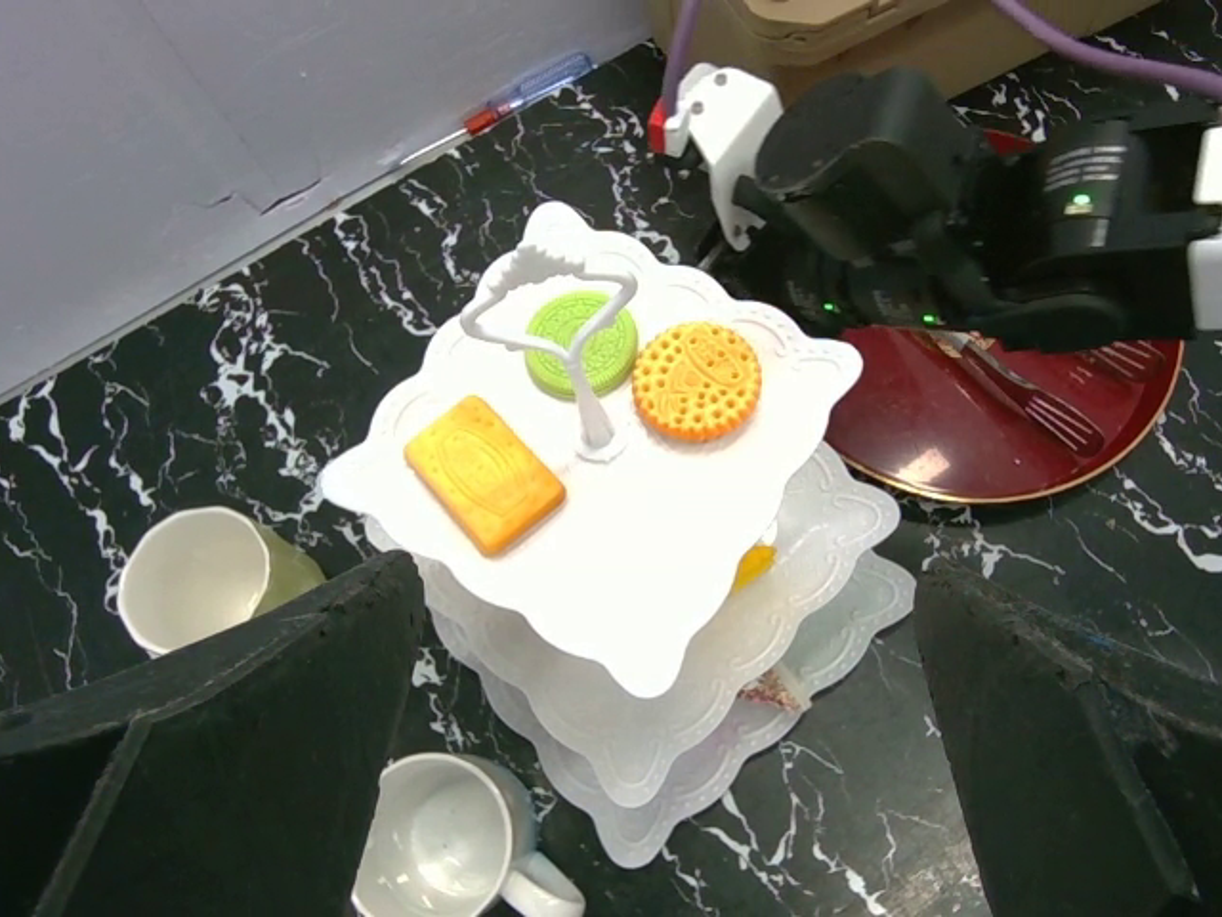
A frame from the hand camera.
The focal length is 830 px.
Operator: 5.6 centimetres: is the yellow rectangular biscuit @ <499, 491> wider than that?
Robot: No
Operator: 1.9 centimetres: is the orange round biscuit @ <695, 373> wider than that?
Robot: Yes
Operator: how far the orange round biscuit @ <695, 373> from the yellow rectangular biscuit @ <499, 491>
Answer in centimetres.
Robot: That's roughly 8.2 centimetres.
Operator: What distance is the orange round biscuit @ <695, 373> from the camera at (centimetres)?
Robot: Approximately 30.2 centimetres.
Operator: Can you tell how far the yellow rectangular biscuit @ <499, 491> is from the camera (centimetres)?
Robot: Close to 29.2 centimetres.
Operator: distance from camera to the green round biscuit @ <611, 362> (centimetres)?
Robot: It's roughly 30.8 centimetres from the lens.
